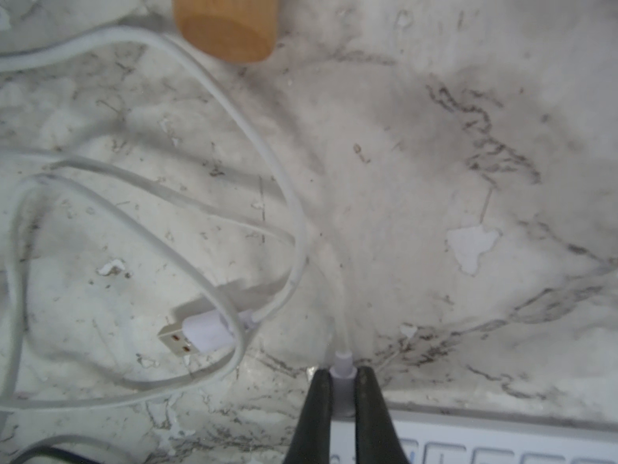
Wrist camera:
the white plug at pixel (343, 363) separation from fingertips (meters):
0.008
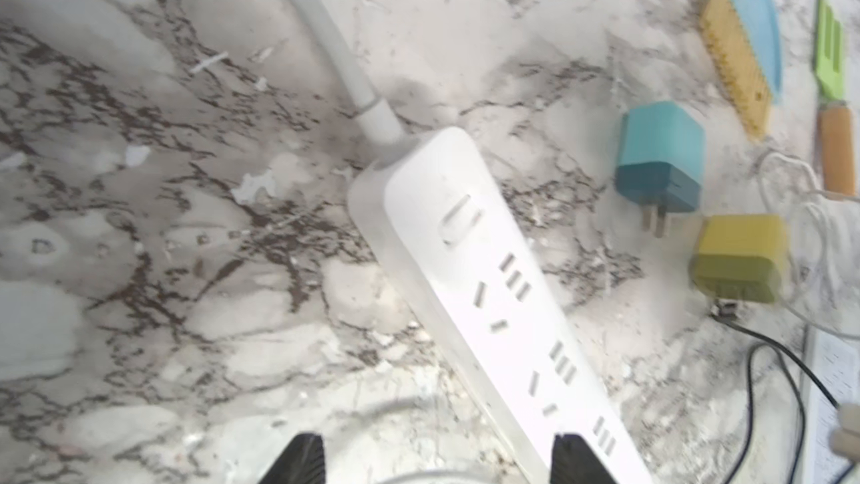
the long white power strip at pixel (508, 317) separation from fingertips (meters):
0.070
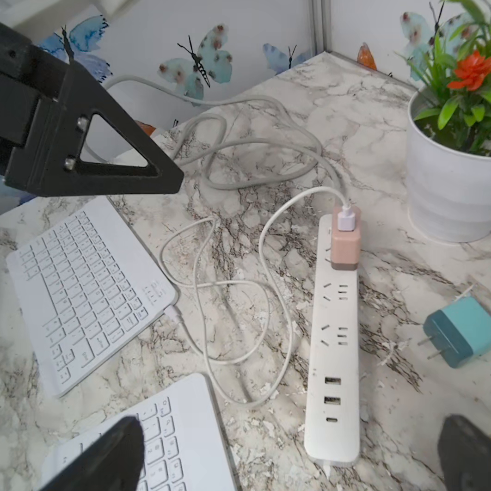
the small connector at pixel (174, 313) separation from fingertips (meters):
0.265
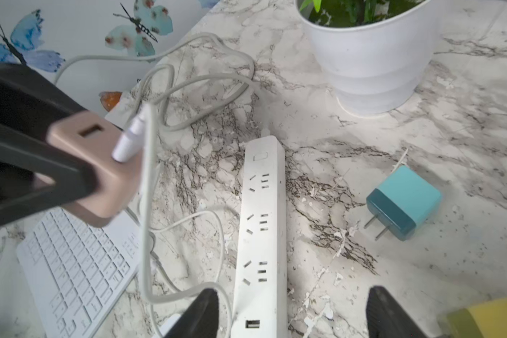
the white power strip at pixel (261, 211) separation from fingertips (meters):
0.146
